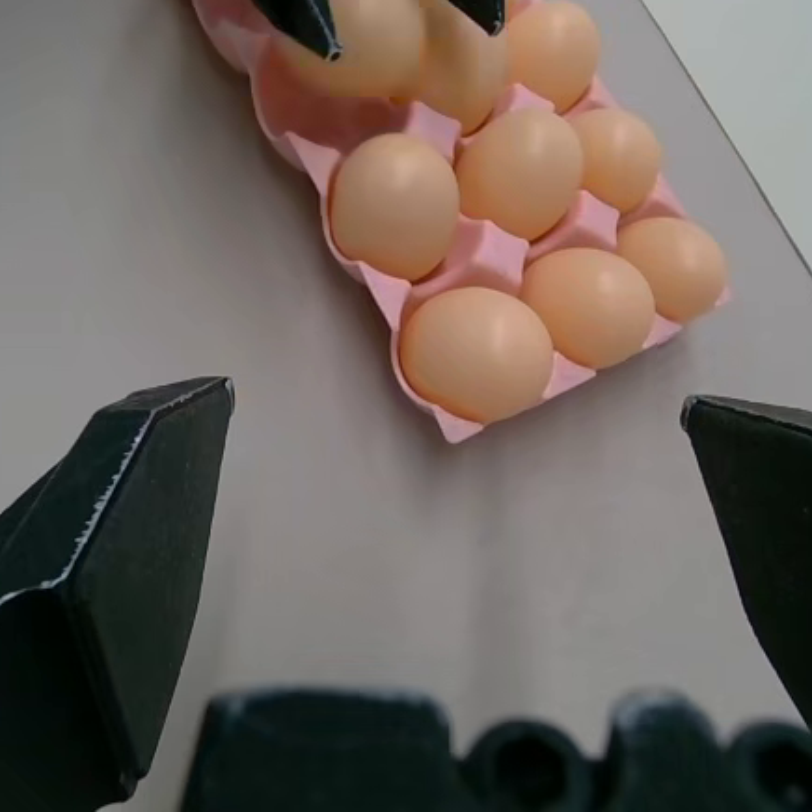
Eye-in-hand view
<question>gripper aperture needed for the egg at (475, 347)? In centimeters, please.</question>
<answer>4.2 cm</answer>
